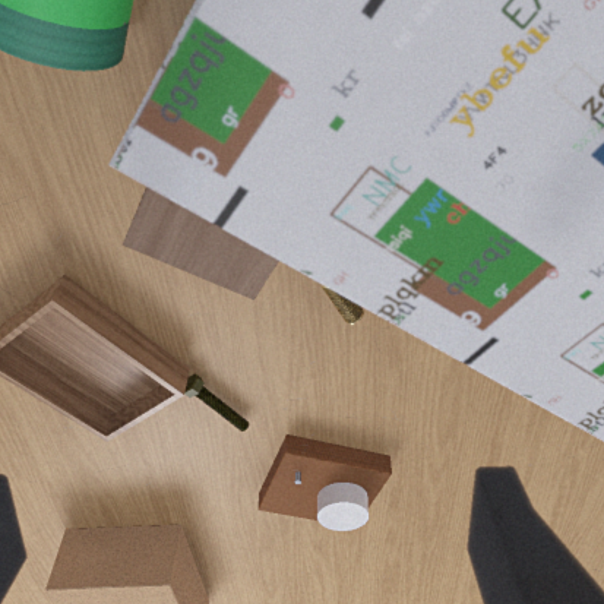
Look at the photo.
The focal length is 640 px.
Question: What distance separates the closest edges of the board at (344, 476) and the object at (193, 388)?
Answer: 2.9 centimeters

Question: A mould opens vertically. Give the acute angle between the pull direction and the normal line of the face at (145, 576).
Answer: 90°

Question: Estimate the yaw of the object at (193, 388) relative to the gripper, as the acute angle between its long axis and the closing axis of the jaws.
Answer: 54°

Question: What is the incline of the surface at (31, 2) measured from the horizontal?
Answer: 5°

